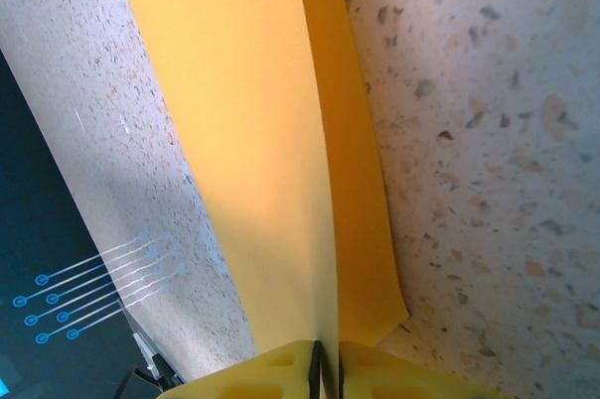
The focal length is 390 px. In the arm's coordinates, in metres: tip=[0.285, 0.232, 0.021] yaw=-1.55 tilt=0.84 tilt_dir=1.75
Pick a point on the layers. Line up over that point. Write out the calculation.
Layers: pixel (331, 390)
Going straight down, the gripper lands at: (368, 324)
Offset right in the image ≈ 0.009 m (as if seen from straight overhead; perspective puts the point's pixel left of the landing spot)
Offset up in the image ≈ 0.003 m
Image right, in the arm's axes = (cos(yaw), sin(yaw)) = (cos(-1.55), sin(-1.55)) = (0.021, -1.000)
Image up, in the arm's axes = (-sin(yaw), cos(yaw)) = (1.000, 0.021)
Move = offset right · image right + offset up · image up = 0.009 · (0.021, -1.000) + 0.003 · (1.000, 0.021) = (0.003, -0.009) m
Goal = tip + move = (0.285, 0.232) + (0.003, -0.009) = (0.288, 0.223) m
Distance to move = √(0.003² + (-0.009)²) = 0.009 m
Lined up to begin with (within 0.02 m)? 0.009 < 0.02, so yes
